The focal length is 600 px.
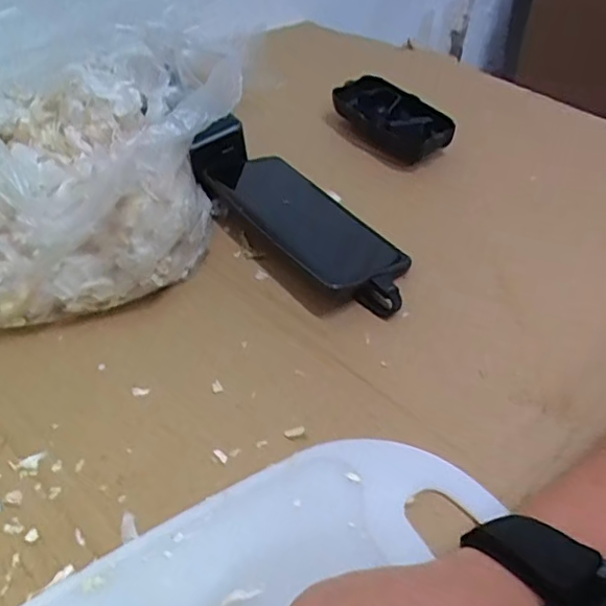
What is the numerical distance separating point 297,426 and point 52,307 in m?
0.17

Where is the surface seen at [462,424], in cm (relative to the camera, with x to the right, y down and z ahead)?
(8.9, 6.8, 33.7)

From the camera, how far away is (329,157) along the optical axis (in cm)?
52.5

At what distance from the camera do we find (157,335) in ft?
1.27

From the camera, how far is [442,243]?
1.389 ft

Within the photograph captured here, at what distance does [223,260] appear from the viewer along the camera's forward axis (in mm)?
431

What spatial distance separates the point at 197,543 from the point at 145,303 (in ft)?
0.57

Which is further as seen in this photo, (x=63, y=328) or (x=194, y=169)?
(x=194, y=169)

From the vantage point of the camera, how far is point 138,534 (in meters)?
0.30

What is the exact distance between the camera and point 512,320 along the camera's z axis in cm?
37.6

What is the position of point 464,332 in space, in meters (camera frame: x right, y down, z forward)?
(0.101, 0.019, 0.376)

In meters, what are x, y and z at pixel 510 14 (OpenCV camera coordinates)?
(0.329, -0.458, 0.952)

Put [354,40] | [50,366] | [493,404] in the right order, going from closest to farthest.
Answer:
[493,404]
[50,366]
[354,40]

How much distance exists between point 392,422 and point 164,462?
0.423 ft

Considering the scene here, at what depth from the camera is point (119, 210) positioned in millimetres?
392

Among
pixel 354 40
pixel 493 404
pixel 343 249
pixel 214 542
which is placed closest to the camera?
pixel 214 542

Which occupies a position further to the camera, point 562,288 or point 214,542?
point 562,288

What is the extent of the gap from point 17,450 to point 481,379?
0.27 meters

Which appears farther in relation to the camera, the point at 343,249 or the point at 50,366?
the point at 343,249

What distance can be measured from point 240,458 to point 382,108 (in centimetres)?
32.0

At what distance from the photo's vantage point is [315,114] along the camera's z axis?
528mm

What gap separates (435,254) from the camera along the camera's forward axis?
419 mm

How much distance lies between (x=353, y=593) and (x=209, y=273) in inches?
9.86
